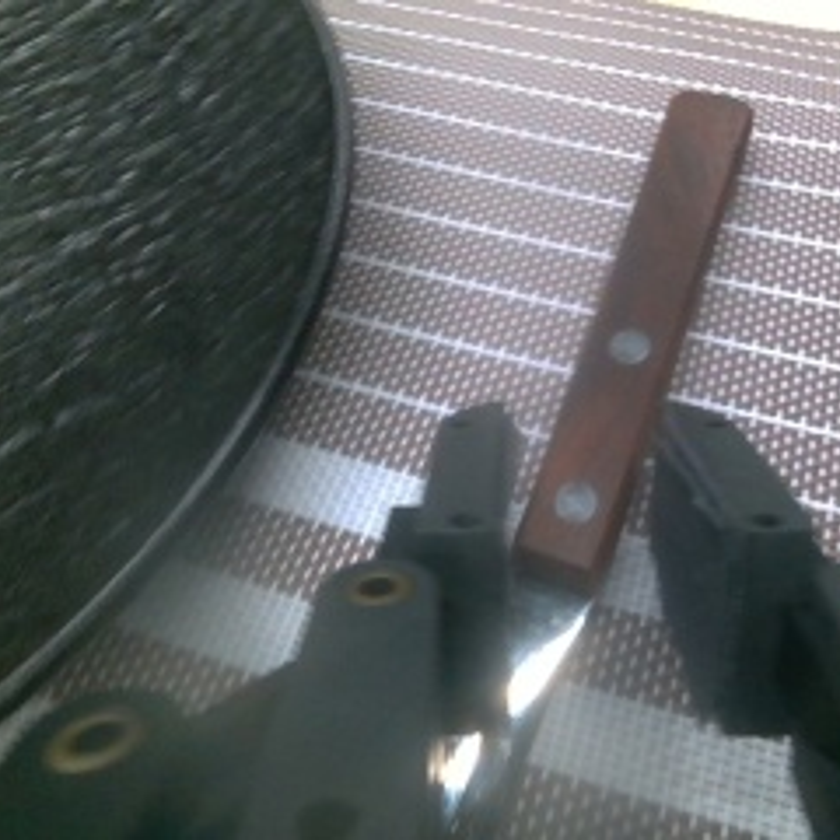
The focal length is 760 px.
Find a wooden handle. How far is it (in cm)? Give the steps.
Pixel: (635, 334)
Opposite edges: (594, 323), (677, 352)
Size in the image = sqrt((677 - 594)**2 + (352 - 323)**2) = 88 px
Physical size ~ 1.1 cm
Distance from the camera = focal length * physical size / size in the image = 760 * 1.1 / 88 = 9.5 cm
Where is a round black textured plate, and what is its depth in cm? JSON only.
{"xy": [64, 166], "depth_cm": 13.2}
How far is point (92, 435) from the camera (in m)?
0.102
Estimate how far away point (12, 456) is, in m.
0.104
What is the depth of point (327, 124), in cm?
11.7
